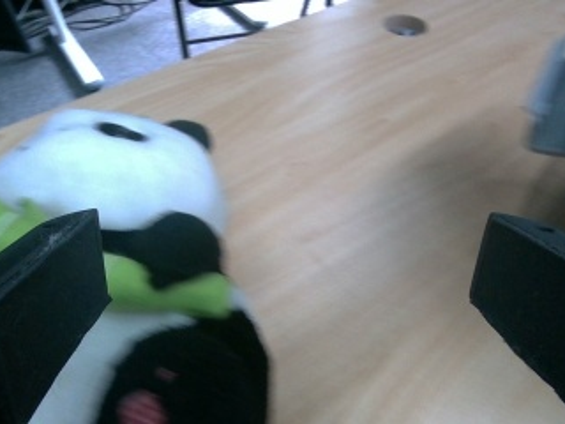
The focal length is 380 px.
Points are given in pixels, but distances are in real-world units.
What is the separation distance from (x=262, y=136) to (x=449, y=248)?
6.74 inches

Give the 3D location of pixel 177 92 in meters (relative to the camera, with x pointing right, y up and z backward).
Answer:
(-0.103, 0.117, -0.368)

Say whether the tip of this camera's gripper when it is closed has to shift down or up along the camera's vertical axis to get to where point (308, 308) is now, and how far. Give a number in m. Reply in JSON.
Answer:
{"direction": "down", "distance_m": 0.058}

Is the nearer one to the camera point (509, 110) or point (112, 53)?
point (509, 110)

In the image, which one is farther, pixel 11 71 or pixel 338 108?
pixel 11 71

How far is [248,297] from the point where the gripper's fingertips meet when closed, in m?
0.143

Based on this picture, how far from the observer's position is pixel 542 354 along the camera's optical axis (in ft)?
0.243

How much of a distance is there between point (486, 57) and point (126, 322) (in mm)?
436

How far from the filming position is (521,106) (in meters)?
0.368

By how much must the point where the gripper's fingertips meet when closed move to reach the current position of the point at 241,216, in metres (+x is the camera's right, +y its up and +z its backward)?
(-0.032, -0.001, -0.169)

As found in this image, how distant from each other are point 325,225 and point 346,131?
104 millimetres

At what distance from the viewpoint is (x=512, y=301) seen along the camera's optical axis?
79mm

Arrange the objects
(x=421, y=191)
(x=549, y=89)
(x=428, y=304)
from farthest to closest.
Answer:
(x=421, y=191) > (x=428, y=304) > (x=549, y=89)

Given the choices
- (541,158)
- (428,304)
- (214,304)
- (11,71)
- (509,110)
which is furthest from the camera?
(11,71)

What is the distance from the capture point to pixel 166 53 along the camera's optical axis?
151.0 cm

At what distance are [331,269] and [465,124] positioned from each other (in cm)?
19.6

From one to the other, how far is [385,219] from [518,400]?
12.9 cm

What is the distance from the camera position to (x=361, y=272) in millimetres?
258

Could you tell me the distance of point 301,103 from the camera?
14.27 inches

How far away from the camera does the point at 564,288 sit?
0.069 m

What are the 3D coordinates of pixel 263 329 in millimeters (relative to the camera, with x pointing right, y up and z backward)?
(-12, -71, -231)

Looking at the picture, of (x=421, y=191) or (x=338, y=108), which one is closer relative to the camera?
(x=421, y=191)

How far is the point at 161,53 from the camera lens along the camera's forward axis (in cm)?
150.9

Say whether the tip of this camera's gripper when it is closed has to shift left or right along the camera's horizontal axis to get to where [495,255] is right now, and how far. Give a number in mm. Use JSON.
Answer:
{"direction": "right", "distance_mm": 43}

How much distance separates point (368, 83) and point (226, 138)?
155mm

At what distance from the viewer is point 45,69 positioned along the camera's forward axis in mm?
1438

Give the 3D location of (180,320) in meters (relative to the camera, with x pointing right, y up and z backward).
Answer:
(-0.040, -0.043, -0.149)
